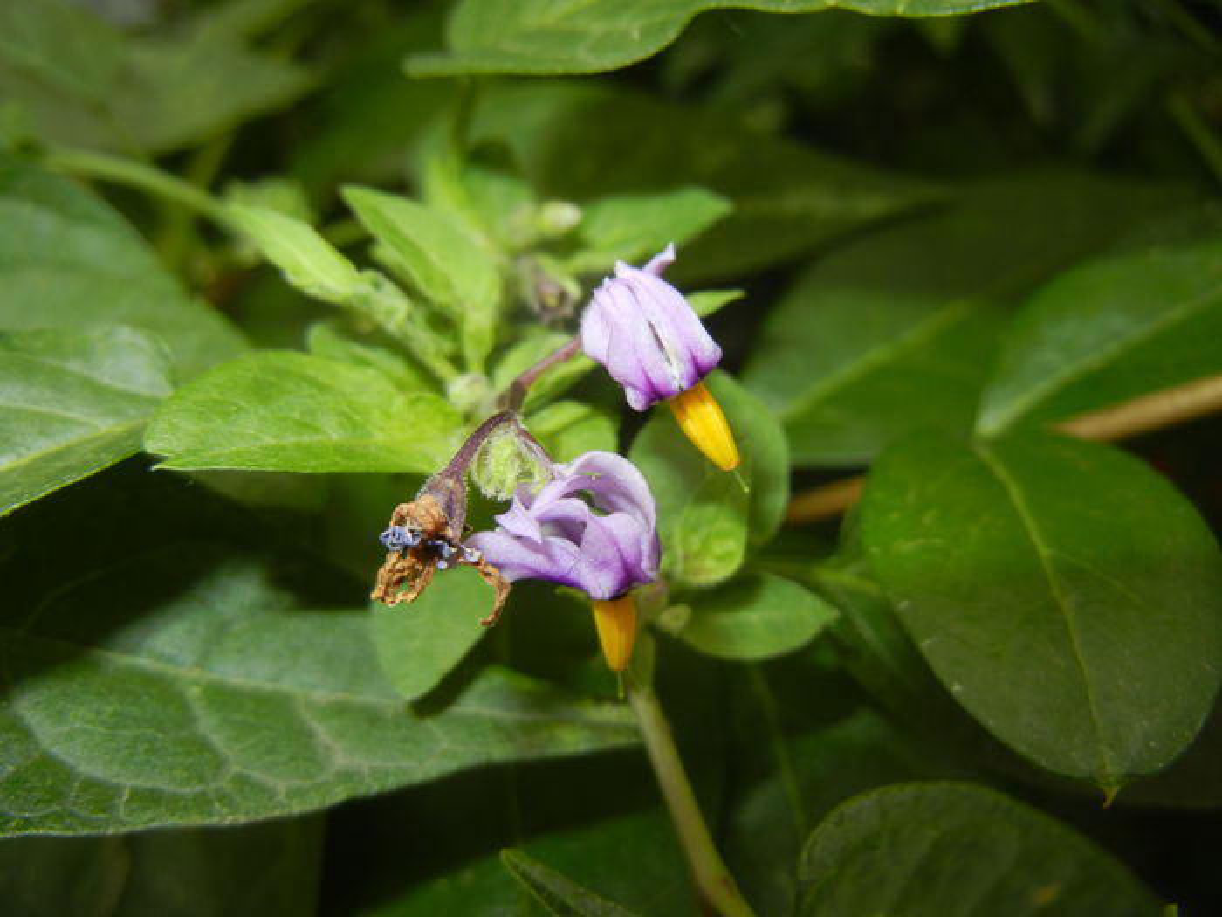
How wide should I open the fingers to get around the purple flower at (580, 530), in centimeters? Round it. Answer in JSON. -> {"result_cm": 1}
Using depth, how far is the drooping flower at (659, 351) from the pale green leaf at (302, 421), in centimeters? Round it. Answer in JSON. -> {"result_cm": 2}
How far is the yellow stamen tube at (706, 425) located from the purple flower at (580, 530), in centimeters? Round it. Answer in JSON. -> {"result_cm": 1}
Could you estimate how far the flower stalk at (685, 806) is from the camera, in centimeters? Round it. Answer in JSON. -> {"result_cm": 12}
